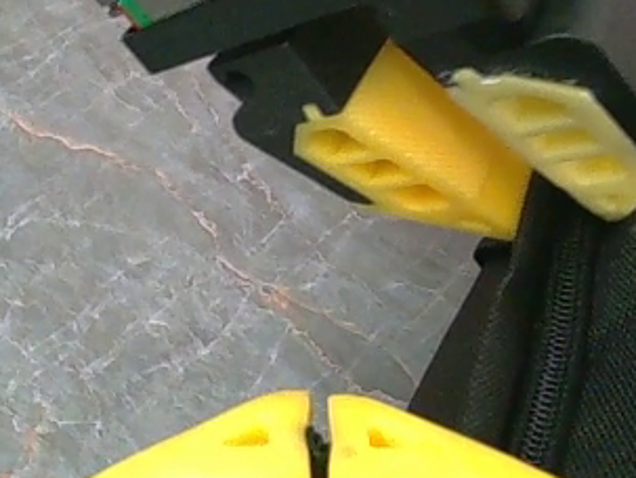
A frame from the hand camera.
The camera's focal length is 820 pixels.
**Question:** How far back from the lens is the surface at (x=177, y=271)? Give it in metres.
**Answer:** Its depth is about 0.295 m.

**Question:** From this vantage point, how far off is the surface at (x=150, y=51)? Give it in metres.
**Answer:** Around 0.137 m.

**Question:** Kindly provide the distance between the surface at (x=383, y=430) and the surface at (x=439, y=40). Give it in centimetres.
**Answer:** Just about 5.5 cm.

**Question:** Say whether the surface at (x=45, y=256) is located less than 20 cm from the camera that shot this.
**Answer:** Nope.

